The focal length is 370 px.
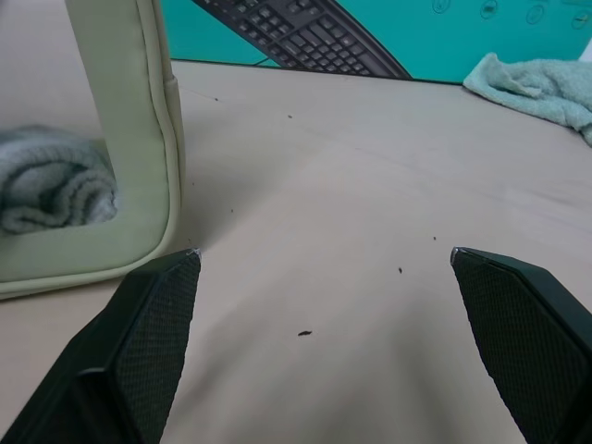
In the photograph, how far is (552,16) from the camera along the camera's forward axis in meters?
0.39

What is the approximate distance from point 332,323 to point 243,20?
1.082 ft

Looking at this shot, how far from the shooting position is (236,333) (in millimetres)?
146

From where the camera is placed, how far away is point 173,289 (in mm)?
81

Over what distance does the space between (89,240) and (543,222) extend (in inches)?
10.23

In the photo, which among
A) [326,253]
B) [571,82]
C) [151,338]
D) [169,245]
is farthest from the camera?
[571,82]

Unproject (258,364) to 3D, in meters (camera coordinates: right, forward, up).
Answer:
(-0.012, 0.137, -0.054)

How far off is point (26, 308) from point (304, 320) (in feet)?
0.37

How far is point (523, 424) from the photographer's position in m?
0.07

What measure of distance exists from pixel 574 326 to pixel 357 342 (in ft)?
0.31

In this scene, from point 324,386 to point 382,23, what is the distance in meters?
0.37

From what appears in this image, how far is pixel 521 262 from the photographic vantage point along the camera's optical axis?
0.08 meters

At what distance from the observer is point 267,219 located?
0.20 meters

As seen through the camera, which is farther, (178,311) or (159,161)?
(159,161)

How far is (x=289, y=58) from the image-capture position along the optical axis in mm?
393

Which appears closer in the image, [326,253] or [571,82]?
[326,253]

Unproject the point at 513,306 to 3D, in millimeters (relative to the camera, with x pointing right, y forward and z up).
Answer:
(46, 74, -17)

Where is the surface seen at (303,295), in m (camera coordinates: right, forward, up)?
(0.006, 0.164, -0.033)

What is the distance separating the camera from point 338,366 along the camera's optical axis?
0.14 meters

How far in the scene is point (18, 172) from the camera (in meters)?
0.13

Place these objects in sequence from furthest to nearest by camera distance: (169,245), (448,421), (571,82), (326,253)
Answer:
(571,82)
(326,253)
(169,245)
(448,421)

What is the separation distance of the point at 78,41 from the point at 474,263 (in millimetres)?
121

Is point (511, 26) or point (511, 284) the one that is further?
point (511, 26)
